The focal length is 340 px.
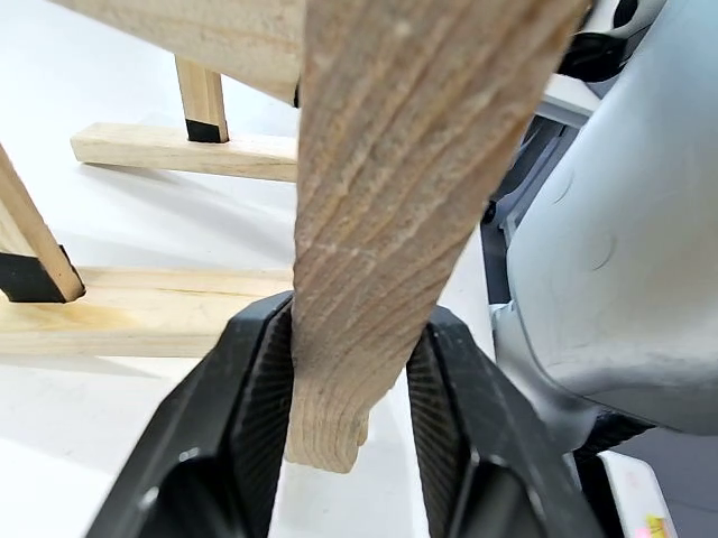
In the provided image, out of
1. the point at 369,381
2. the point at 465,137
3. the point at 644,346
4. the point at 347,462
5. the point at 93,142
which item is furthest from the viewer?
the point at 93,142

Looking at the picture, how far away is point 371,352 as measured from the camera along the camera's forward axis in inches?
2.97

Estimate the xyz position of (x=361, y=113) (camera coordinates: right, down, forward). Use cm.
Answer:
(0.1, -2.7, 5.4)

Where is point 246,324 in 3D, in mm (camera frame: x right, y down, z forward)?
(-23, 8, 71)

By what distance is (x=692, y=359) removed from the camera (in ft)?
0.43

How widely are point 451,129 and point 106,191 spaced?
0.833 ft

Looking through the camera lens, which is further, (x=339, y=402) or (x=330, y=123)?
(x=339, y=402)

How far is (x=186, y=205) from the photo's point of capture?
240 millimetres

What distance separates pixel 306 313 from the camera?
0.233 feet

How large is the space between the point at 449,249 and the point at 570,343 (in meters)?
0.16

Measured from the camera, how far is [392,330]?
0.07 metres

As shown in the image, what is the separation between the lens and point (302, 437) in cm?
10.6

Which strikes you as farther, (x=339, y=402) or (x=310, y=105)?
(x=339, y=402)

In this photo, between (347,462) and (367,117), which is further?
(347,462)

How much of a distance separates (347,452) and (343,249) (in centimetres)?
7.7

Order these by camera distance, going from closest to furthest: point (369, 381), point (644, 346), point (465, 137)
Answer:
1. point (465, 137)
2. point (369, 381)
3. point (644, 346)

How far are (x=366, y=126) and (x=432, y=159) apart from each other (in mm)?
12

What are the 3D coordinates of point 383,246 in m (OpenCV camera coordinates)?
(0.005, -0.007, 0.061)

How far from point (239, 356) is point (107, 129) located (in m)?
0.26

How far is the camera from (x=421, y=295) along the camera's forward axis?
65 mm

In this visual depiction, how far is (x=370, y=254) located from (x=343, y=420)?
5.7 cm

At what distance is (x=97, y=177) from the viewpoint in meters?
0.23

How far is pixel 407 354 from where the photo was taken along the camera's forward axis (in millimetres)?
75
